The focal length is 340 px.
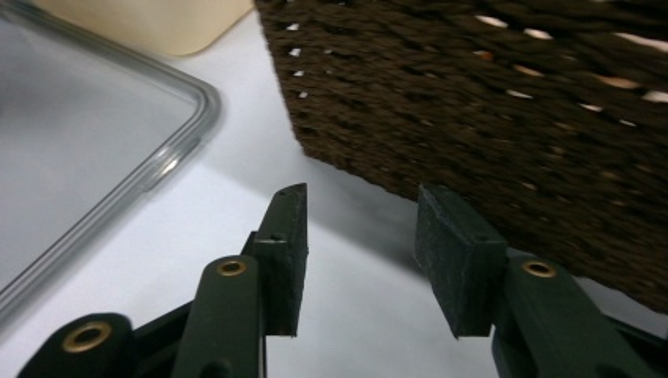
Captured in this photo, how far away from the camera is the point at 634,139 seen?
84 mm

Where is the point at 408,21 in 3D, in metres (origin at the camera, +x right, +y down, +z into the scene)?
(0.021, -0.046, 0.094)

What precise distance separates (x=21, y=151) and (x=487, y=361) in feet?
0.875

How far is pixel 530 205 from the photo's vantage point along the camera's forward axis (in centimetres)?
12.6

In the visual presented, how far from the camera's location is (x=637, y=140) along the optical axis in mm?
84

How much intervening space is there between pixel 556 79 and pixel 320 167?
115 mm

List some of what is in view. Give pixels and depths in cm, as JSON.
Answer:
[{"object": "basket wall", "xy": [489, 101], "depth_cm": 10.1}]

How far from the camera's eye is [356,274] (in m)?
0.148

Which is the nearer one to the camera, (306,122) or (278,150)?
(306,122)

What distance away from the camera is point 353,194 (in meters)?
0.170

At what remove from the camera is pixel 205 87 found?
21.7cm

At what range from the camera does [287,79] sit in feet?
0.479

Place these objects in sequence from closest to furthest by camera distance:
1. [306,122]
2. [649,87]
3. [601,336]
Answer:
[601,336], [649,87], [306,122]

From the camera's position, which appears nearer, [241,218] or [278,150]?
[241,218]

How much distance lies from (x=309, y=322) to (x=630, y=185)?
0.117m

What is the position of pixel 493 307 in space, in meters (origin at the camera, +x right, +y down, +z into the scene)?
(0.034, 0.025, 0.071)

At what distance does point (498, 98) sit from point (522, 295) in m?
0.061

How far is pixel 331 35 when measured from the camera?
115 millimetres
